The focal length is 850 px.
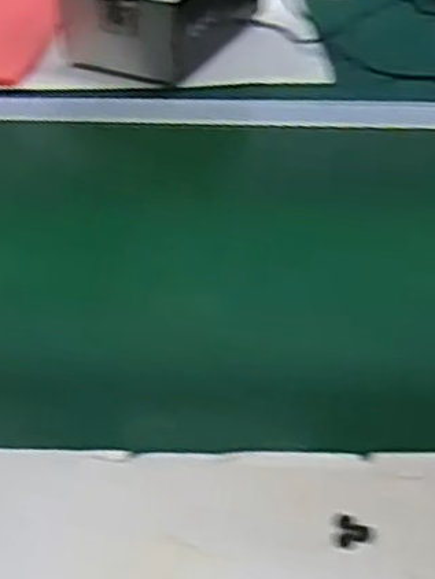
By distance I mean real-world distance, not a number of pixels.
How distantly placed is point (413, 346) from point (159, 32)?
62.2 cm

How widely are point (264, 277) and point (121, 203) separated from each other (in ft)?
0.770

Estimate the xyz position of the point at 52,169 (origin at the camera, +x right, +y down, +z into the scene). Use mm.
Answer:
(-229, -167, 1179)

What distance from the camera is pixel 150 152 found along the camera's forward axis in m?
1.216

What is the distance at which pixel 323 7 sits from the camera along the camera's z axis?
3.132 ft

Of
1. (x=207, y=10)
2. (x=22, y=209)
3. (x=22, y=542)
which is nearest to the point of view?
(x=22, y=542)

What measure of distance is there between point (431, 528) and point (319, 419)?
2.693 ft

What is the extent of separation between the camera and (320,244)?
124.5 cm

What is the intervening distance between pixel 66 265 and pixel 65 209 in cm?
8.1

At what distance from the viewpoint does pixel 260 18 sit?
2.886 ft

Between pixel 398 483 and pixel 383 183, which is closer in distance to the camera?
pixel 398 483

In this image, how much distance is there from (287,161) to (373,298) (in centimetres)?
23.0

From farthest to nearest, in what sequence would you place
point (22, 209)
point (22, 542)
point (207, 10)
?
point (22, 209), point (207, 10), point (22, 542)

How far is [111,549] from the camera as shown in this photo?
1.296 ft

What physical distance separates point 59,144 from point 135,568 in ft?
2.851

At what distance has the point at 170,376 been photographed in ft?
4.119

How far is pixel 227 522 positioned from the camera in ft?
1.332

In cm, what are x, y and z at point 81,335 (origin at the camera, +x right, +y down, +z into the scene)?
(-20.0, 6.8, 123.6)

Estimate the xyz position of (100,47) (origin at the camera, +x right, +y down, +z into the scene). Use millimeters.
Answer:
(-108, -223, 794)

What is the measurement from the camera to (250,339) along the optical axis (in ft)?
4.103

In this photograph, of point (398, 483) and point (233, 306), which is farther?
point (233, 306)

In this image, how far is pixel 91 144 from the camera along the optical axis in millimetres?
1190

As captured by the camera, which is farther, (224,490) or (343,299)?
(343,299)
